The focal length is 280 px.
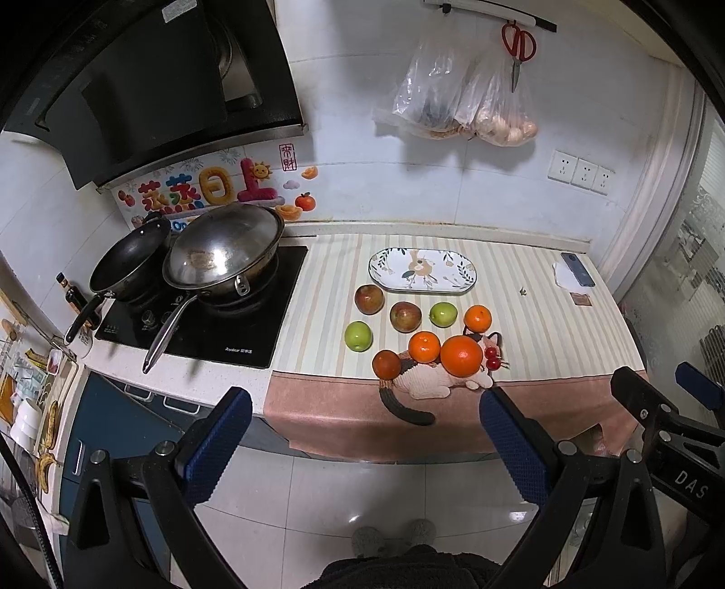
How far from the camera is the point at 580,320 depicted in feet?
1.937

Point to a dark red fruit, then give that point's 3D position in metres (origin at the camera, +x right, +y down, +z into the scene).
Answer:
[386, 364], at (0.041, 0.105, 0.505)

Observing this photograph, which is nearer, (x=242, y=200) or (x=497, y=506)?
(x=242, y=200)

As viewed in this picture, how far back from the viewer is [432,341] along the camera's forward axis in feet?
1.728

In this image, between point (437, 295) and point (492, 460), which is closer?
point (437, 295)

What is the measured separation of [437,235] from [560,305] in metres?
0.424

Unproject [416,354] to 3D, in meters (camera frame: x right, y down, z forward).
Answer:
(0.101, 0.093, 0.530)

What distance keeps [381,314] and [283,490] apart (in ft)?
3.150

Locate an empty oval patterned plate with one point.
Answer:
(458,284)

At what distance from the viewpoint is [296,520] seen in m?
0.909

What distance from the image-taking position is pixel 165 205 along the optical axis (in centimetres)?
75.9

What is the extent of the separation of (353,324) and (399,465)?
851mm

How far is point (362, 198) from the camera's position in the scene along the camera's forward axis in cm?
75.2

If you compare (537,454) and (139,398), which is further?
(139,398)

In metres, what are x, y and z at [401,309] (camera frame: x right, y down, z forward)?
(0.077, 0.005, 0.574)

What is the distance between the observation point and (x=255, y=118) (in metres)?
0.489

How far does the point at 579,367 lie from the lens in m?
0.505

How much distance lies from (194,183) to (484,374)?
3.178 feet

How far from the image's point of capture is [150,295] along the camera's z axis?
0.659m
